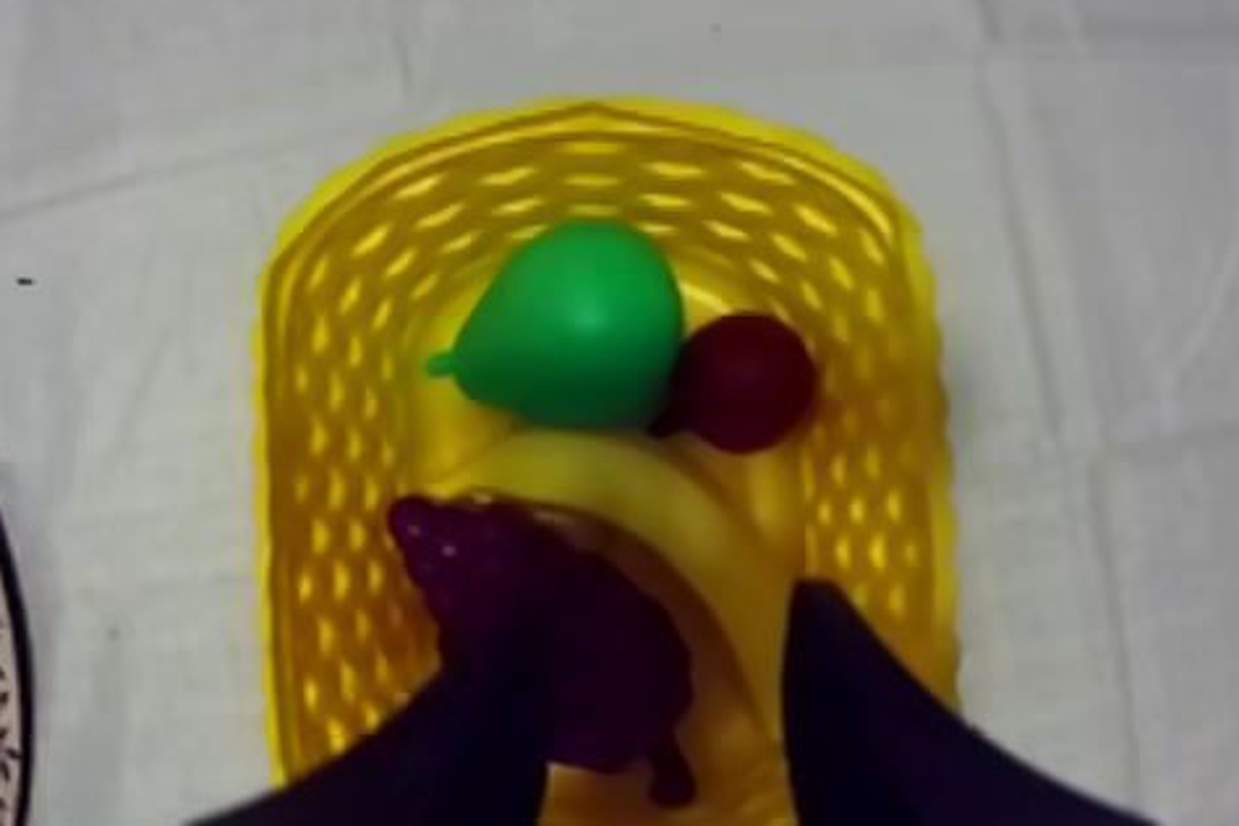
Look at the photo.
### Seen from the wrist camera, is moving the yellow basket near (x=325, y=369) toward the small red fruit near (x=743, y=382) a move to the right or to the left?
Right.

### What horizontal direction, left or right, takes the pear to the yellow basket near (x=325, y=369) in this picture?
Left.

### If the robot picked up the banana, would it need to carry it left or right to reach the yellow basket near (x=325, y=369)?
Left.

